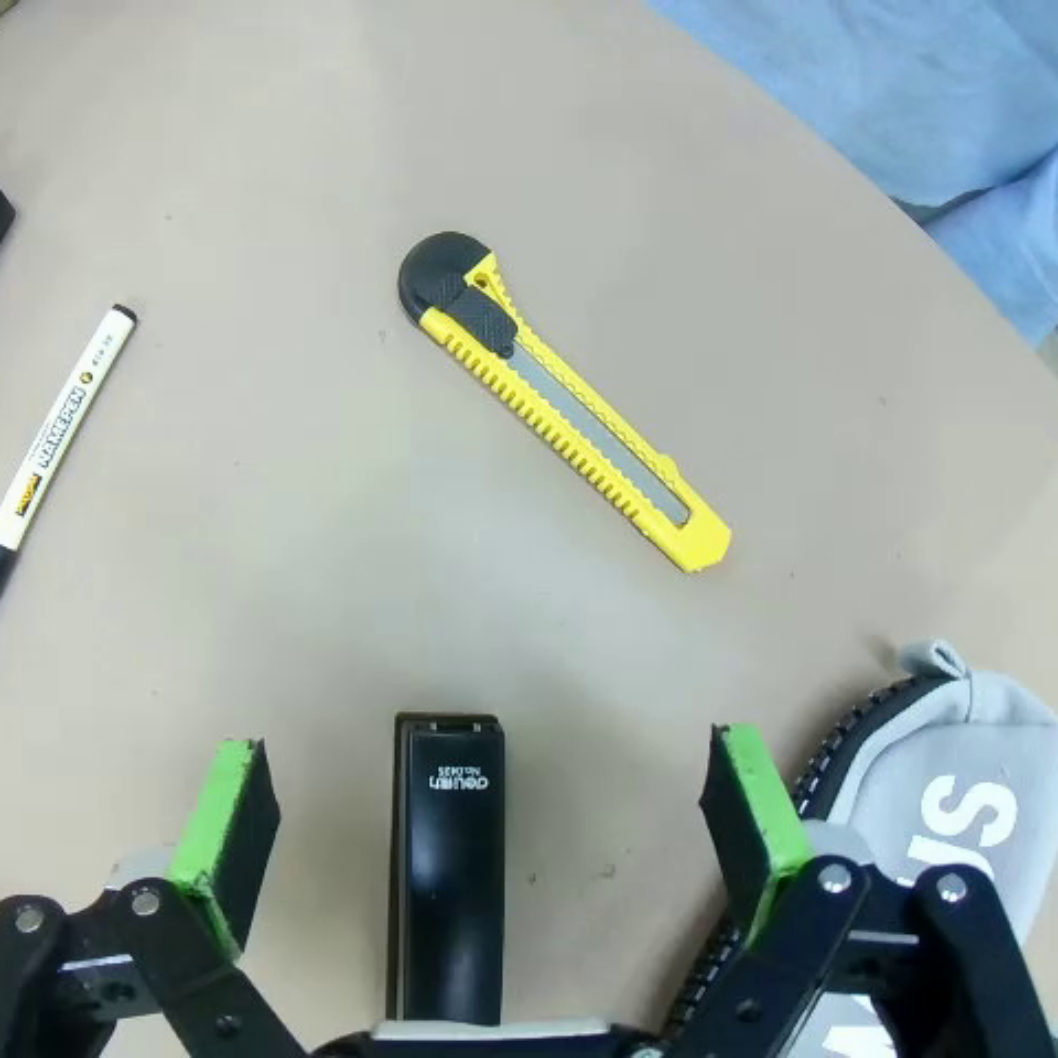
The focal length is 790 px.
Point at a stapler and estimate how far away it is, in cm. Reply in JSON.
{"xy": [448, 849], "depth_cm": 20.7}
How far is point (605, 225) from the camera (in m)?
0.274
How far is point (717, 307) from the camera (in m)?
0.276
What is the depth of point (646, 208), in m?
0.278
